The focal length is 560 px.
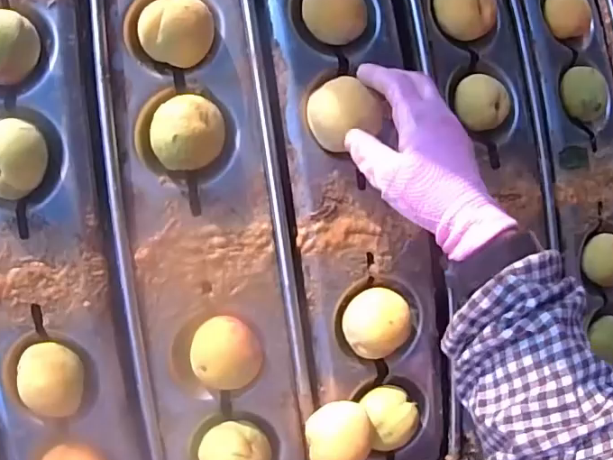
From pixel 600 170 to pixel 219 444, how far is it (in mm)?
473

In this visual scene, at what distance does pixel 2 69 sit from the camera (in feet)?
1.218

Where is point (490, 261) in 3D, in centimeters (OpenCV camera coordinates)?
(12.6, 2.3, 36.5)

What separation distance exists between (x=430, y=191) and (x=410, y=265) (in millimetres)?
122

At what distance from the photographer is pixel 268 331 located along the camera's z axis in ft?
1.512

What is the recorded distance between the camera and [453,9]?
18.88 inches

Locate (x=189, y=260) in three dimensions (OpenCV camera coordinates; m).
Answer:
(-0.094, 0.025, 0.443)

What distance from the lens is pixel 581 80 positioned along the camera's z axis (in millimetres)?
523

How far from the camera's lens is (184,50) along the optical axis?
1.400 ft

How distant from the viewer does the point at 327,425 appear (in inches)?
17.18

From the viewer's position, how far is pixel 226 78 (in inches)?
17.52

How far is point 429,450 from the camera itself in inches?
19.73

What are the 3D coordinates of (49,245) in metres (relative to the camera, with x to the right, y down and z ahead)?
(-0.201, 0.015, 0.403)

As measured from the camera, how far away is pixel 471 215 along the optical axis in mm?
366
